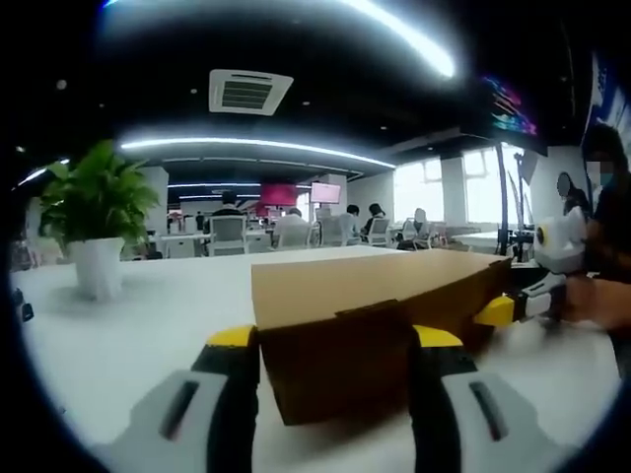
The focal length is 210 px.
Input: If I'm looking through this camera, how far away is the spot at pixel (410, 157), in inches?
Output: 193.4in
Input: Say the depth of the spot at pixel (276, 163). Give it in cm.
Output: 498.5cm
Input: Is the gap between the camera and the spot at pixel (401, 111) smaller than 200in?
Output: yes
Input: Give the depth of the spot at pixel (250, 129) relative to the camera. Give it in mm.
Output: 3034mm
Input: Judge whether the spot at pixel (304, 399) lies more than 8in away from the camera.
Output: no
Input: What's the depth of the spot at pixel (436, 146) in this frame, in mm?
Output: 4100mm
